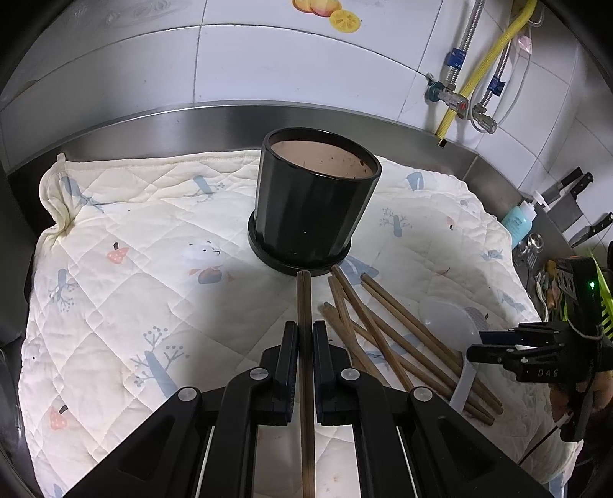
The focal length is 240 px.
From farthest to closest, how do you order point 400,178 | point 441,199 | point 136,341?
point 441,199 > point 400,178 > point 136,341

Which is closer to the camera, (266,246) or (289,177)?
(289,177)

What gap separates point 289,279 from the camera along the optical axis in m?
0.226

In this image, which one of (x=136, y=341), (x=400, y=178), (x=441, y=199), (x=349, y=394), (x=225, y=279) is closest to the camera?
(x=349, y=394)

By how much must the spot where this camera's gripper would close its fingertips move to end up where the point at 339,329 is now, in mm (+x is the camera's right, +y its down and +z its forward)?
(29, 20, 70)

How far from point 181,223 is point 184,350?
146mm

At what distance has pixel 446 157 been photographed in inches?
16.64

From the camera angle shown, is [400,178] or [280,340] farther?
[400,178]

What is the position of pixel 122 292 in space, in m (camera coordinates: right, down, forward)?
(-0.173, 0.025, 0.171)

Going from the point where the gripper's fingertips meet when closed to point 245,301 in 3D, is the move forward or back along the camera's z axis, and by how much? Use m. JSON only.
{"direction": "forward", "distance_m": 0.071}

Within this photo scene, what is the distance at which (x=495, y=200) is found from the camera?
0.441 metres

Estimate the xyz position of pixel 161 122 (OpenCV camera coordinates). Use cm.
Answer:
(-16.5, -16.4, 19.4)

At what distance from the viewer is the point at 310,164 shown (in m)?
0.235

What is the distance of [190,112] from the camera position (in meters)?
0.202

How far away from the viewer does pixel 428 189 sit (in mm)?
403

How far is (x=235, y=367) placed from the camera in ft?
0.537

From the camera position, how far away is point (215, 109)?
213 mm

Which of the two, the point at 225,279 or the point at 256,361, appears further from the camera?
the point at 225,279

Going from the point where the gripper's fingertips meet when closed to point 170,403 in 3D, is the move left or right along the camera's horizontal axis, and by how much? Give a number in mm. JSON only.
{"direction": "left", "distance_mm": 46}

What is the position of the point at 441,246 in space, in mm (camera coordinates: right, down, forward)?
(204, -29, 317)

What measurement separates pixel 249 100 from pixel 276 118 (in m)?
0.043

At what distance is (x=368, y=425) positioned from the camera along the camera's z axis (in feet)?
0.181

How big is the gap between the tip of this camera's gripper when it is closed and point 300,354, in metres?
0.019

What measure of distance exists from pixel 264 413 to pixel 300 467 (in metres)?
0.112

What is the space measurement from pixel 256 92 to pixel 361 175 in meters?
0.179

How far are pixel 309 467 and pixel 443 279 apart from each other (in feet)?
0.889

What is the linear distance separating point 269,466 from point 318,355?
0.371 ft
